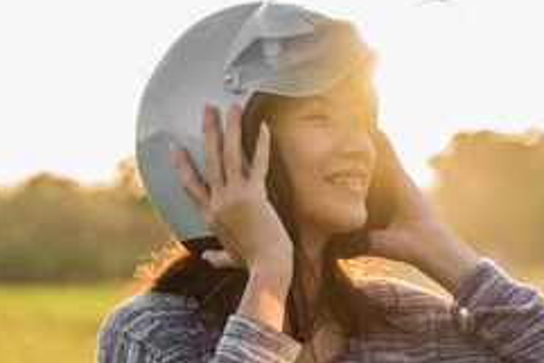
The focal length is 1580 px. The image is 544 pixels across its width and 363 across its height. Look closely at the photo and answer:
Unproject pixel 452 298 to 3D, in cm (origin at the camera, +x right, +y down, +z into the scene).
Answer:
(31, 20, 270)

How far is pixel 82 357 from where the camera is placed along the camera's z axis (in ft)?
73.9

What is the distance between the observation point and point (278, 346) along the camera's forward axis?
2.15 m

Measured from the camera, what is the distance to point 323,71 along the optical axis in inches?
94.3

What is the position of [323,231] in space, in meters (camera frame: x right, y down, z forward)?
(0.09, 0.09, 2.74)

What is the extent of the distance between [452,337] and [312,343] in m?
0.25

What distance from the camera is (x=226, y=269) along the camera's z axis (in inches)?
102

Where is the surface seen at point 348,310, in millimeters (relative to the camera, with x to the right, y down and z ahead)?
(131, 220, 2700)

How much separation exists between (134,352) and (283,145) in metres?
0.40

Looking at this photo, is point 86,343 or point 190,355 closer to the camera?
point 190,355

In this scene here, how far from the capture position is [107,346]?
242cm

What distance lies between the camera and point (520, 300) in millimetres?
2586

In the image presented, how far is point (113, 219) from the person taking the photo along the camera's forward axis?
54.7m

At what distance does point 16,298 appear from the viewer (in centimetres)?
4396

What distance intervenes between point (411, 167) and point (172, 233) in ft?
1.53

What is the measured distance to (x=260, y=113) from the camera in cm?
243

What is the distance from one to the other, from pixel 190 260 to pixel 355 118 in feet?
1.29

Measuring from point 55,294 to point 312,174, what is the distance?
47.4m

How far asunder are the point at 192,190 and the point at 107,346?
0.89ft

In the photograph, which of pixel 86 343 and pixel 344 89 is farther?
pixel 86 343

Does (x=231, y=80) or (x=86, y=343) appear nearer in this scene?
(x=231, y=80)
